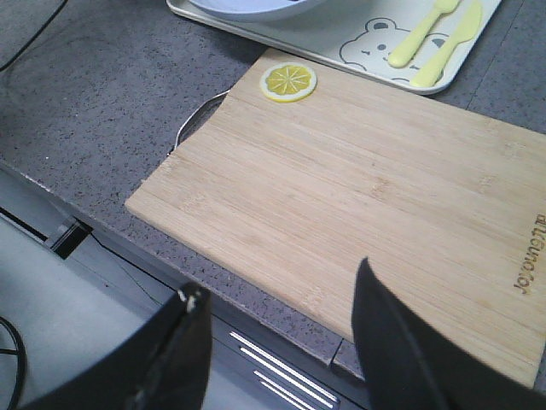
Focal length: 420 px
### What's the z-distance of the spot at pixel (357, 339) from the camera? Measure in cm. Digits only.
10.2

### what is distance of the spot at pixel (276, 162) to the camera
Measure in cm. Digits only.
37.8

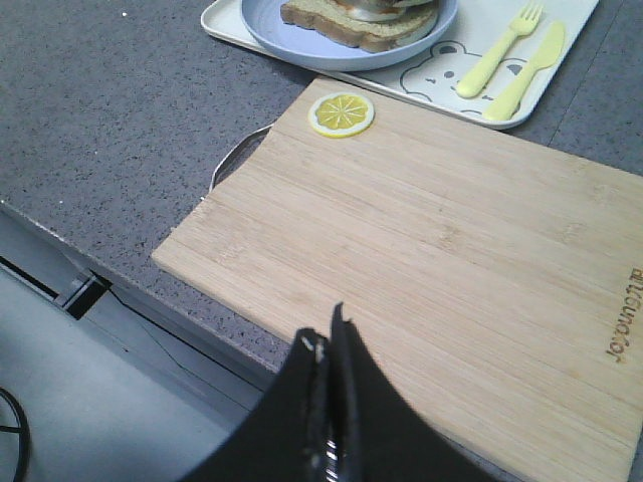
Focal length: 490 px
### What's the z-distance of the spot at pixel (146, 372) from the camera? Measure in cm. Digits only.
120.7

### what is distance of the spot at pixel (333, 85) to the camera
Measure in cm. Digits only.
46.2

